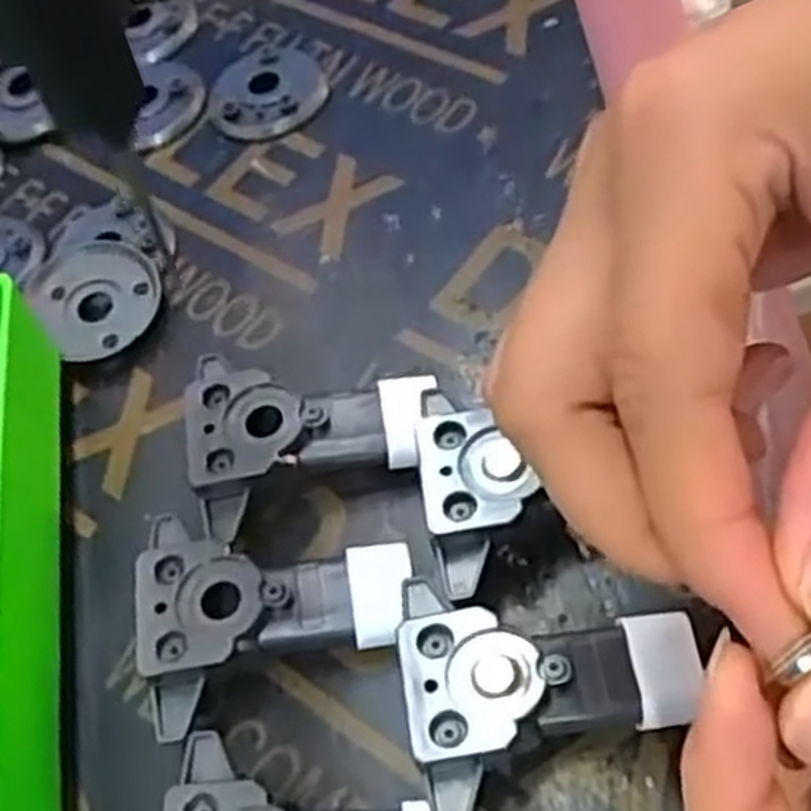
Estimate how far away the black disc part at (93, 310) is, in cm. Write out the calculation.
Endpoints: (45, 328), (155, 264)
True size ≈ 4.0 cm
Size in pixels = √((155 − 45)² + (328 − 264)²) = 127 px
Focal length ≈ 1090 px
Distance from the camera = focal length × true size ÷ size in pixels = 1090 × 4.0 ÷ 127 = 34.3 cm
